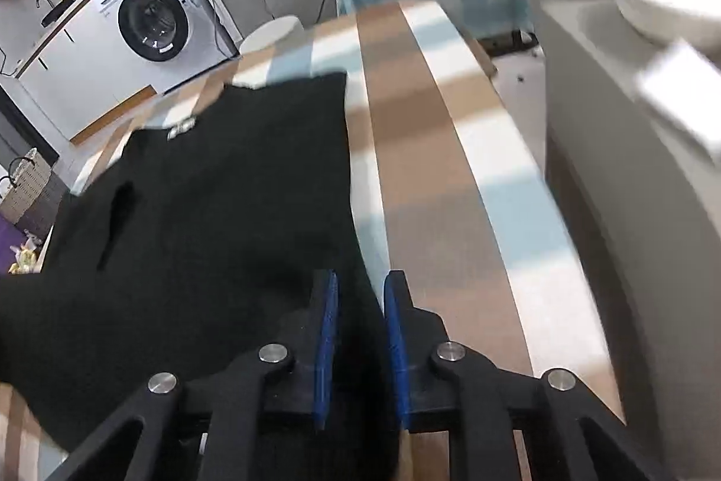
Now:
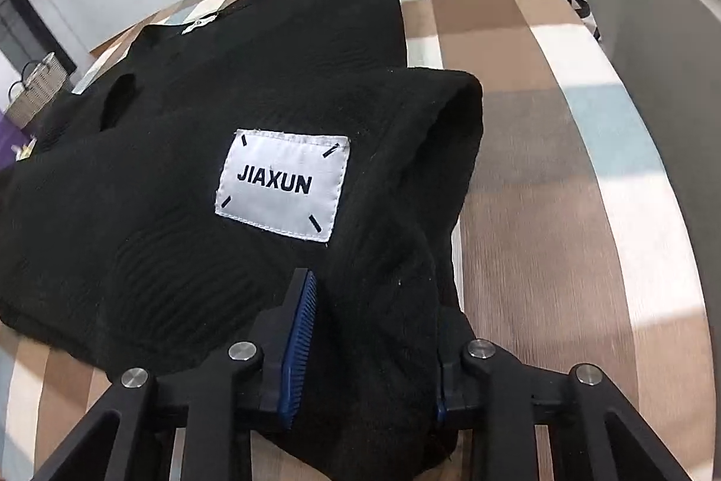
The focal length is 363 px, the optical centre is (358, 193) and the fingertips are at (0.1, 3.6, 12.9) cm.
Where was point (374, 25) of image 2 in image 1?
[326, 134]
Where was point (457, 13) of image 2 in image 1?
[392, 118]
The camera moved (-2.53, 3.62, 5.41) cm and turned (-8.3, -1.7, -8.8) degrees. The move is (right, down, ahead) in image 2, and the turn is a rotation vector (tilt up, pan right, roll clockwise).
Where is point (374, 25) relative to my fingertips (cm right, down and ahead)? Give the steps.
Match in image 1: (326, 134)
Lens distortion: too large to triangulate
Estimated depth ~ 24.6 cm
Right of the camera ~ 1.2 cm
Down from the camera ~ -12.3 cm
Offset = (right, down, depth) - fingertips = (1.2, -12.3, 24.6) - (0.1, 3.6, 12.9) = (1.1, -15.9, 11.7) cm
Would the fingertips close on that exact spot? no
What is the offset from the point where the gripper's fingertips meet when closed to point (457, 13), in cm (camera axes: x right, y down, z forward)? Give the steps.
Match in image 1: (392, 118)
Lens distortion: too large to triangulate
Estimated depth ~ 25.7 cm
Right of the camera ~ 8.0 cm
Down from the camera ~ -14.4 cm
Offset = (right, down, depth) - fingertips = (8.0, -14.4, 25.7) - (0.1, 3.6, 12.9) = (7.9, -18.0, 12.8) cm
Would the fingertips close on that exact spot? no
